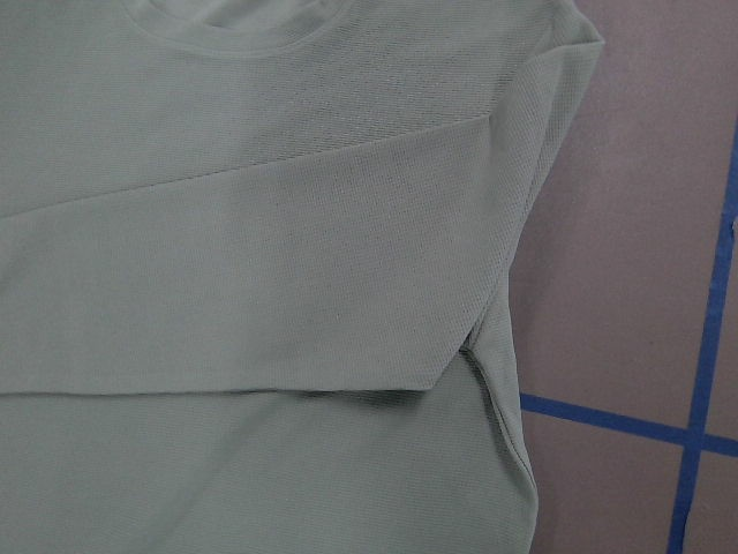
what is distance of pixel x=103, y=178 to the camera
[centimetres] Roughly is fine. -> Approximately 38 cm
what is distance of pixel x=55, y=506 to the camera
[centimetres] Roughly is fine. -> Approximately 36 cm
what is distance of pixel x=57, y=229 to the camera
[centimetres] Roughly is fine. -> Approximately 38 cm
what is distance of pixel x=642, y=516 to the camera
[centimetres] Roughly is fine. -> Approximately 32 cm
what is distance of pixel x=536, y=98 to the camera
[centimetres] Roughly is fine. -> Approximately 33 cm
